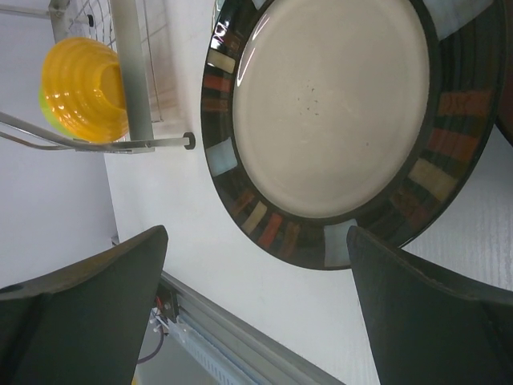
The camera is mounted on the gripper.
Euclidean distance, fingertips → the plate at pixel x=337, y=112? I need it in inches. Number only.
4.1
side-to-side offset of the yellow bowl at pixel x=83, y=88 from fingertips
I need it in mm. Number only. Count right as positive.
-195
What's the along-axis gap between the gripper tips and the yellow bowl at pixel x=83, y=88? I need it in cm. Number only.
23.4
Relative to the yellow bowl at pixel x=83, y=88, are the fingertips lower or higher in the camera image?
lower
